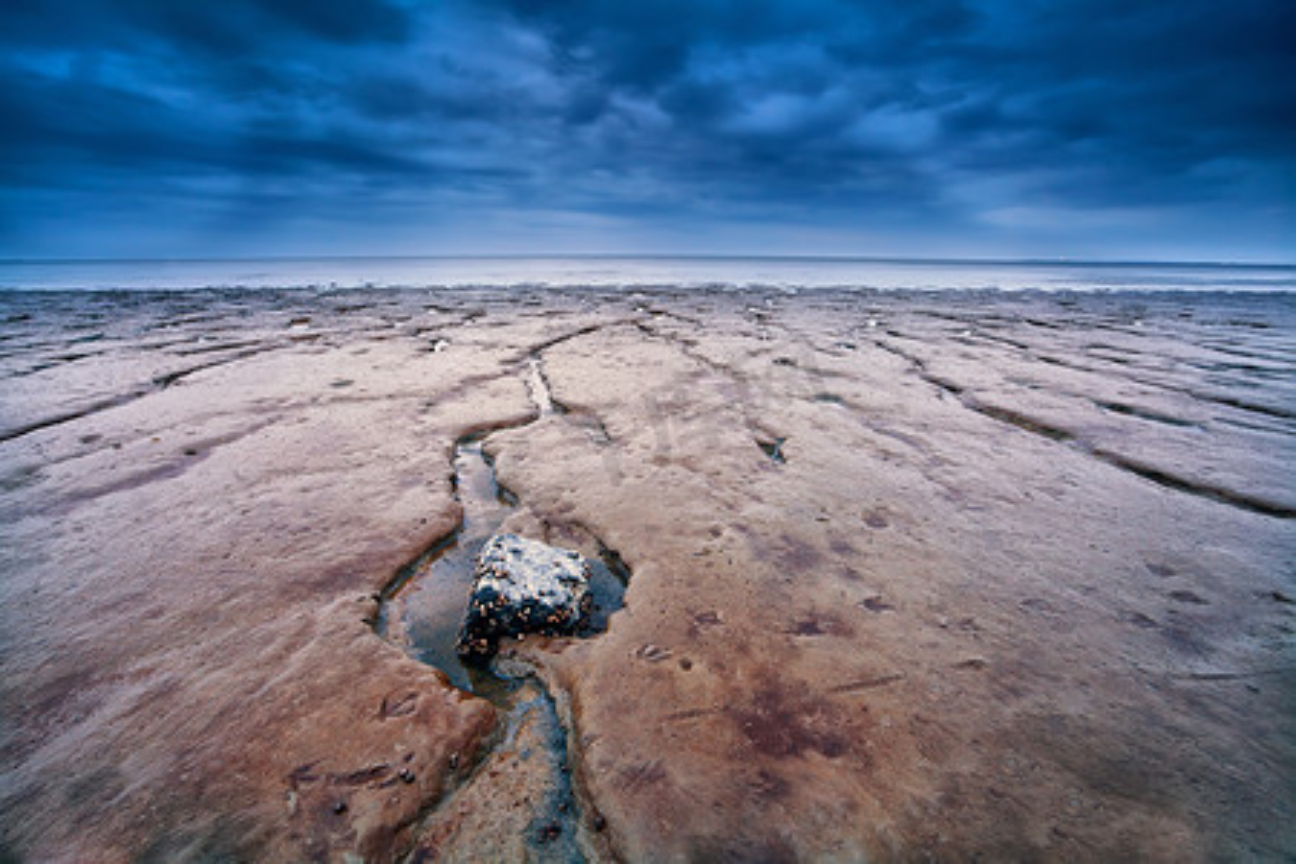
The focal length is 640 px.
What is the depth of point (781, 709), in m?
1.276
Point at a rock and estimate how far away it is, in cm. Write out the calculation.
Pixel: (522, 594)
Opposite edges: (459, 635), (586, 563)
Apparent size = √((586 − 459)² + (635 − 563)²) = 146 px
True size ≈ 35.0 cm
Depth = focal length × true size ÷ apparent size = 640 × 35.0 ÷ 146 = 153.4 cm
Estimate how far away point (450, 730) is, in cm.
124.4
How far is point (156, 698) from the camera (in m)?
1.308
